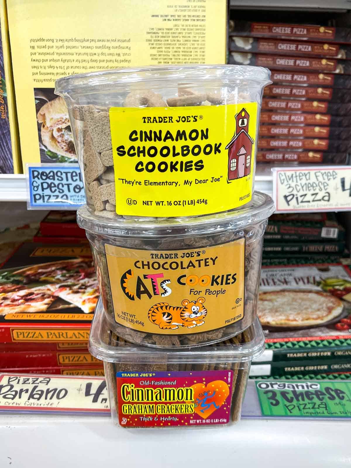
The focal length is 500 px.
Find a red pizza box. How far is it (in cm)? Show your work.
Position in the image: (58, 239)
Edges: (32, 237), (88, 241)
Size in the image = √((88 - 32)² + (241 - 237)²) = 56 px
True size ≈ 7.8 cm
Distance = focal length · true size / size in the image = 500 · 7.8 / 56 = 69.6 cm
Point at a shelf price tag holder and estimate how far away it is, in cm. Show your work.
Position in the image: (54, 187)
Edges: (27, 184), (84, 189)
Size in the image = √((84 - 27)² + (189 - 184)²) = 57 px
True size ≈ 5.7 cm
Distance = focal length · true size / size in the image = 500 · 5.7 / 57 = 50.0 cm
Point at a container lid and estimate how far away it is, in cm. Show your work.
Position in the image: (161, 76)
Edges: (56, 83), (270, 72)
Size in the image = √((270 - 56)² + (83 - 72)²) = 214 px
True size ≈ 17.1 cm
Distance = focal length · true size / size in the image = 500 · 17.1 / 214 = 40.0 cm
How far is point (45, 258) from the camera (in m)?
0.667
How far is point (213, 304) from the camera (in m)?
0.432
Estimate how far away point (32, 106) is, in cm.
51.0
